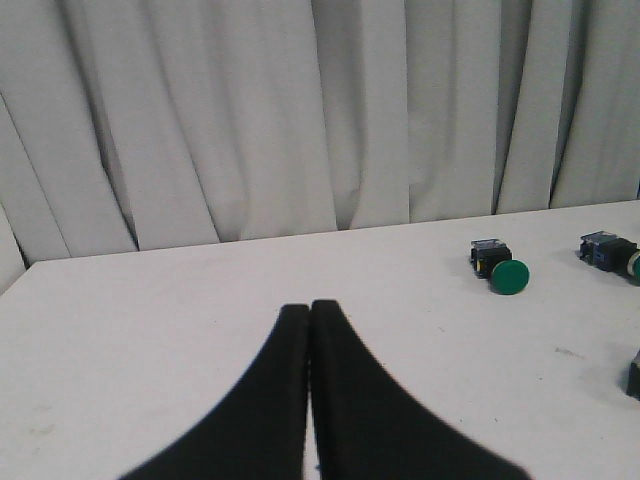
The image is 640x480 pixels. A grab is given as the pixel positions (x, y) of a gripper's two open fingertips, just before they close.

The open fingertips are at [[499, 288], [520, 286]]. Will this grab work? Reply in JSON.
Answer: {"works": false, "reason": "too_narrow"}

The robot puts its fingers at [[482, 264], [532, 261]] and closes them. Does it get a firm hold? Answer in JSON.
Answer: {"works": false, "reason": "misses"}

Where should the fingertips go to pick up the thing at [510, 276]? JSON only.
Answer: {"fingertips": [[484, 285], [533, 287]]}

